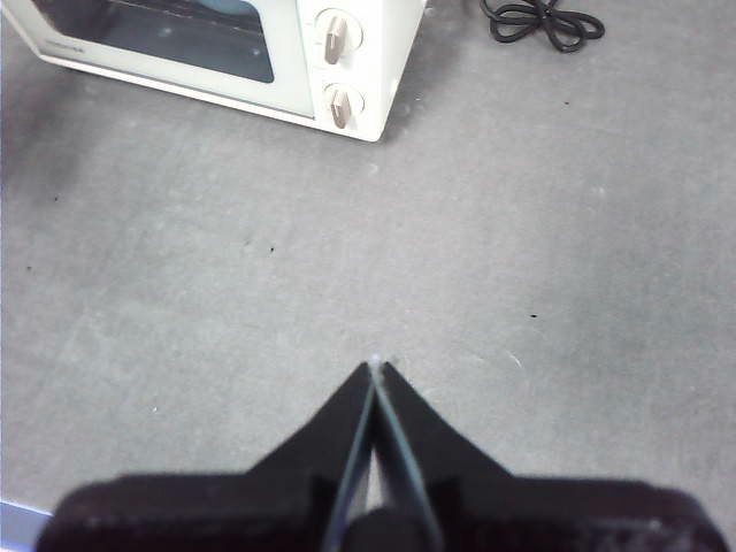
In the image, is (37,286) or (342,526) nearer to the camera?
(342,526)

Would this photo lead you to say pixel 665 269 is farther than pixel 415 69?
No

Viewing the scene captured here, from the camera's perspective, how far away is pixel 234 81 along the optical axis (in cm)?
47.4

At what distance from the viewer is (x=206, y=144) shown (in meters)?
0.526

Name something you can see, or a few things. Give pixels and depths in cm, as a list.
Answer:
- oven (230,52): 44.2 cm

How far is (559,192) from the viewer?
1.694 feet

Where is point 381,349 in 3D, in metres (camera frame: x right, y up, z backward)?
(0.004, -0.066, -0.453)

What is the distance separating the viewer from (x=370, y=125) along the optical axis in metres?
0.480

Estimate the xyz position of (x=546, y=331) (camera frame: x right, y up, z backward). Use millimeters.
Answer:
(151, -51, -463)

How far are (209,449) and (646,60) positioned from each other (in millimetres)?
602

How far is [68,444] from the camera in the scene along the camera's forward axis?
16.42 inches

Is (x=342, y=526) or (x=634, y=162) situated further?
(x=634, y=162)

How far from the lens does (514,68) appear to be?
1.887ft

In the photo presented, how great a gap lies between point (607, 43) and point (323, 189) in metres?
0.370

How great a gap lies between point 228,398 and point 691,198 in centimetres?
47.9

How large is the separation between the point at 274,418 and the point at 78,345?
0.594 ft

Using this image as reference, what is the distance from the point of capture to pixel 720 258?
49.4cm

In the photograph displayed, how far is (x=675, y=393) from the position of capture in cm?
44.6
